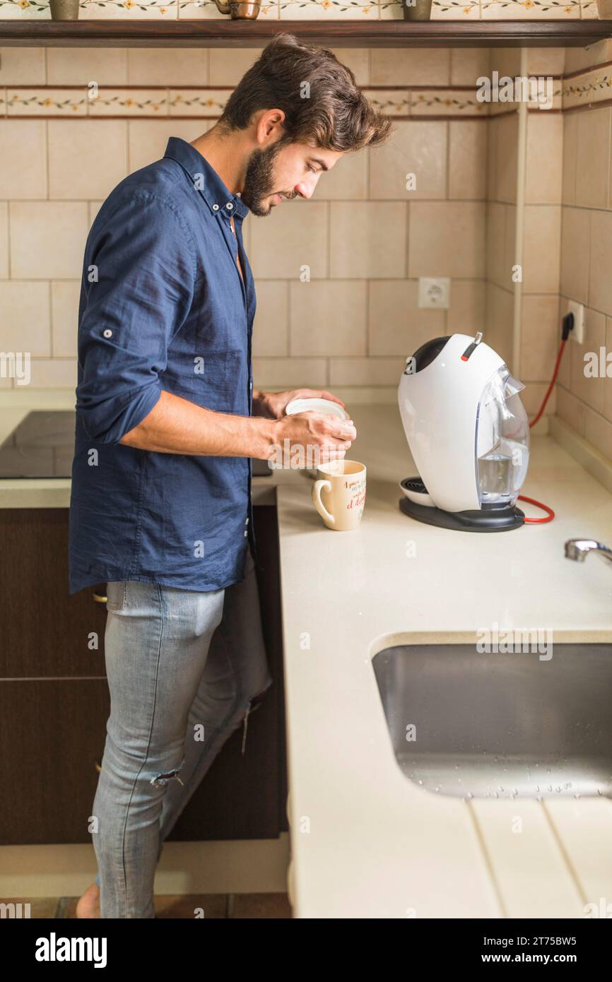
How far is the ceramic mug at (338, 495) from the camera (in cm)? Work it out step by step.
Opposite edges: (339, 460), (338, 531)
True size: about 11.2 cm
Size in the image = sqrt((339 - 338)^2 + (531 - 460)^2) = 71 px
Focal length: about 1020 px
Distance = focal length * true size / size in the image = 1020 * 11.2 / 71 = 160.9 cm
